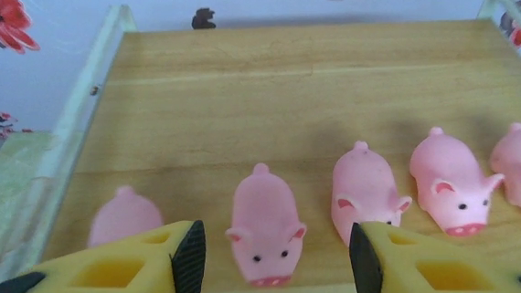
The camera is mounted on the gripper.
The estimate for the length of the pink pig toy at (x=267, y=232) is 1.8 inches.
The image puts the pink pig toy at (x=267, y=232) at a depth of 5.7 inches.
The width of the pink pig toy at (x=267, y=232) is 1.2 inches.
